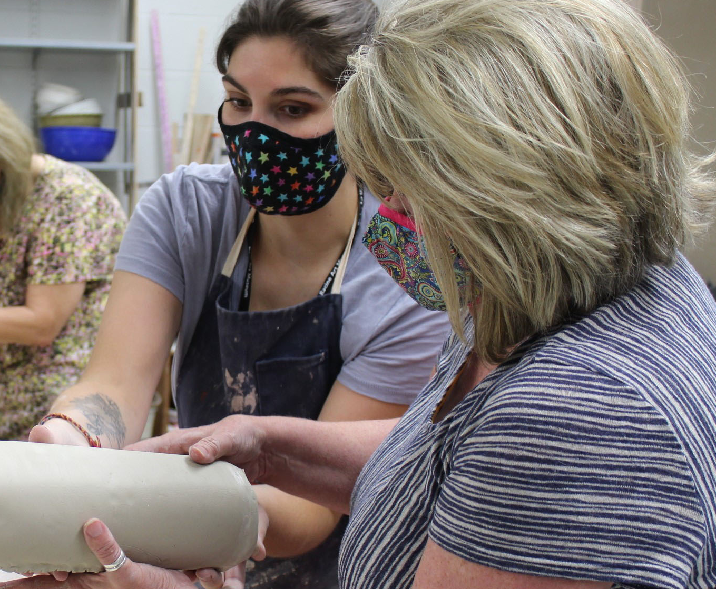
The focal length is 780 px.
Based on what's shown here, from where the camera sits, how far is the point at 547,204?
70cm

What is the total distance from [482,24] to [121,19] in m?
3.70

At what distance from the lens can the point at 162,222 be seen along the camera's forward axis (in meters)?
1.39

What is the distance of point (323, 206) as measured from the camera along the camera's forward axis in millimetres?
1391

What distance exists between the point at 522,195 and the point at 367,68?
0.71 feet

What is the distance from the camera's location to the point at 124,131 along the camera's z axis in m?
4.07

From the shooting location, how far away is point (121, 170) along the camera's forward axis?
3.93 metres

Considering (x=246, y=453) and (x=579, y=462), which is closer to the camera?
(x=579, y=462)

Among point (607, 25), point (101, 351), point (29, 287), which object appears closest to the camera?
point (607, 25)

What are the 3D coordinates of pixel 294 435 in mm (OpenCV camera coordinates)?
(-98, 218, 1192)

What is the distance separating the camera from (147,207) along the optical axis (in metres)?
1.41

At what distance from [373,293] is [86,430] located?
53 cm

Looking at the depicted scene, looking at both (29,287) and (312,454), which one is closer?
(312,454)

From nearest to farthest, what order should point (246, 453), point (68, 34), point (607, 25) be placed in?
point (607, 25)
point (246, 453)
point (68, 34)

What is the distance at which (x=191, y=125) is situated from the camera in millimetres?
3950

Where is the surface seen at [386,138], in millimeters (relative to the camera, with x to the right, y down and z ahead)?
(27, -151, 756)

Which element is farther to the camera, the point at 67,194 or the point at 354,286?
the point at 67,194

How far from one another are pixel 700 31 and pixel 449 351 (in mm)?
1466

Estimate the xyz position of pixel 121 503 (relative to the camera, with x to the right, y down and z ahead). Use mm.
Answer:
(-265, 235, 861)

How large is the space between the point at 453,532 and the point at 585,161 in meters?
0.35

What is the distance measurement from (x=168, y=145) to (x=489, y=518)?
3692 mm

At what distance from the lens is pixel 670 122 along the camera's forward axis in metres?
0.74

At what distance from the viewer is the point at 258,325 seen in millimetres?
1354
